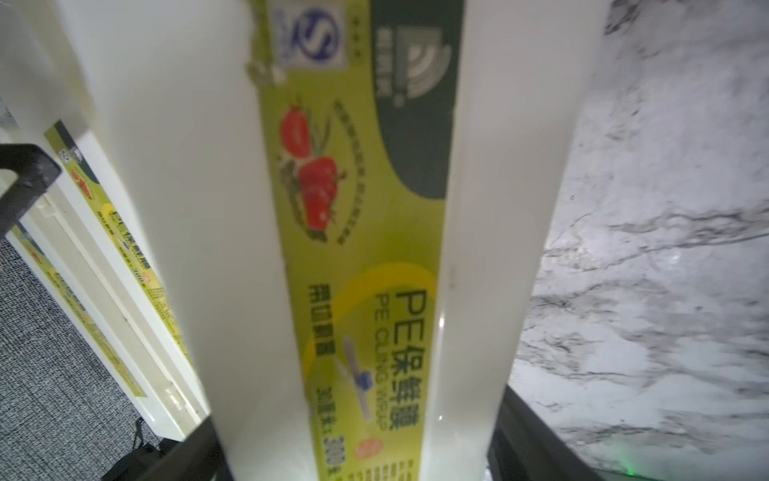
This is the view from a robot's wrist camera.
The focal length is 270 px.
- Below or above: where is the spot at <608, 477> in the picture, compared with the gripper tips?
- Below
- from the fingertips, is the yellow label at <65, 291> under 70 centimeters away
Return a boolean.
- True
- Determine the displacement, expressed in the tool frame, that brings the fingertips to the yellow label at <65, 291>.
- Left by 28.4 centimeters, down by 6.5 centimeters, forward by 13.2 centimeters
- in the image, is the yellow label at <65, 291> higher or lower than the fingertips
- Higher
